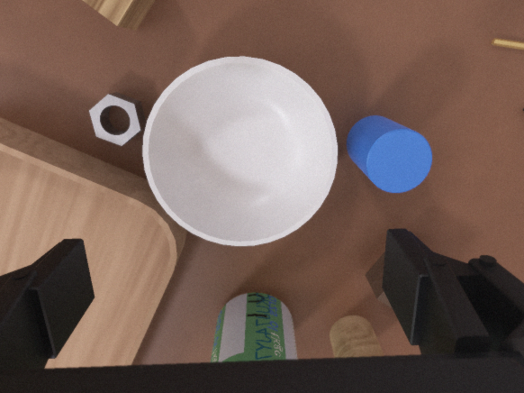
Could you say whether the cylinder seen at (389, 153) or the cylinder seen at (354, 338) is closer to the end effector tips?
the cylinder seen at (389, 153)
Would the gripper have to move left or right to meet the tray seen at (76, 210)?
left
From the end effector's own viewpoint, up or down to point at the nut seen at (105, 123)?
up
how far to the bowl seen at (239, 150) from the fingertips
10.5 cm
How far does the hand have to reach forward to get level with the tray seen at (76, 210)?
10.3 cm
Compared with the jaws, is the nut seen at (105, 123) on the left or the right?
left
What would it take, sideways and vertically, for the arm to point at the surface at (495, 58)?
14.7 cm to the right and 6.8 cm up
Where does the surface at (364, 219) sit, left or right, with respect to the gripper?
right
